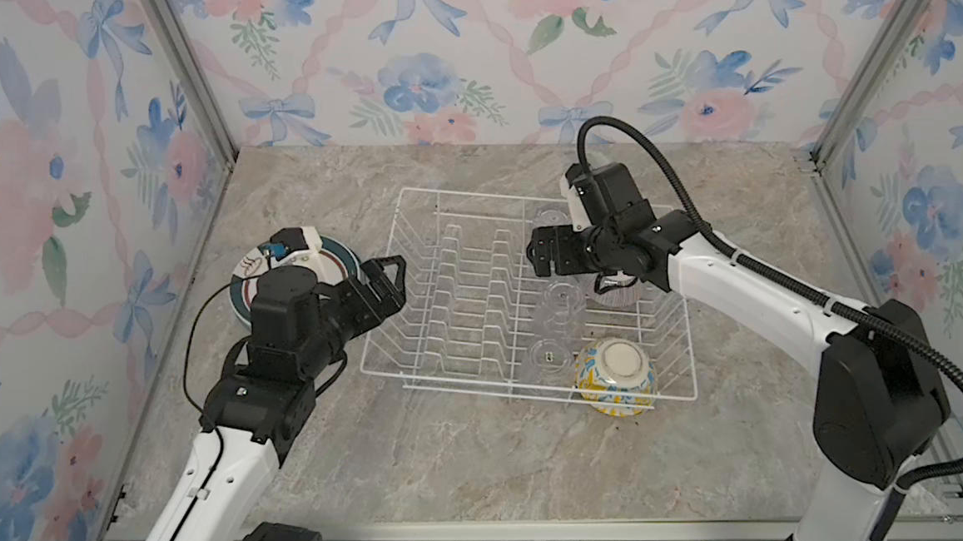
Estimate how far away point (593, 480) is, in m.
0.846
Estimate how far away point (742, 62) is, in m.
1.098
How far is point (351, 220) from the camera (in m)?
1.126
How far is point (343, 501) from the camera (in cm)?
83.1
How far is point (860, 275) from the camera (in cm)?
108.1
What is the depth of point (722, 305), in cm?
59.9
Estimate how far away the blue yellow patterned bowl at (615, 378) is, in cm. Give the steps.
True span ≈ 10.8 cm
Edge pixels: (615, 338), (615, 417)
Span in the image = 417 − 338 = 79 px
Focal length ≈ 620 px
Distance from the camera = focal length × true span ÷ span in the image = 620 × 10.8 ÷ 79 = 84.8 cm
